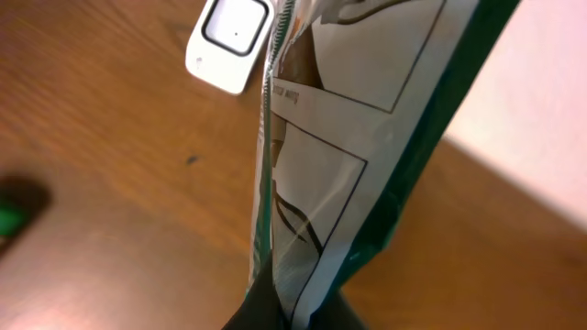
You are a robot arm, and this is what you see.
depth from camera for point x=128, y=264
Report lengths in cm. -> 35.6
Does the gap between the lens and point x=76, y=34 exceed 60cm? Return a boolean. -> False
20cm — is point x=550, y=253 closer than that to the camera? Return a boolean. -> False
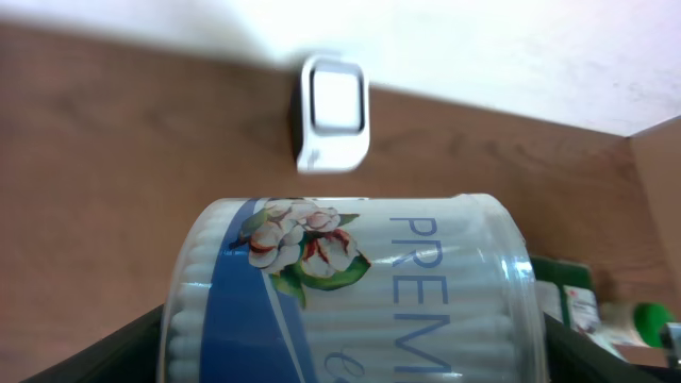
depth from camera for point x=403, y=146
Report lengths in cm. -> 54.1
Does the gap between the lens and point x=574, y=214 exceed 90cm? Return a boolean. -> False
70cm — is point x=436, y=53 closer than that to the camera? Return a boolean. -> True
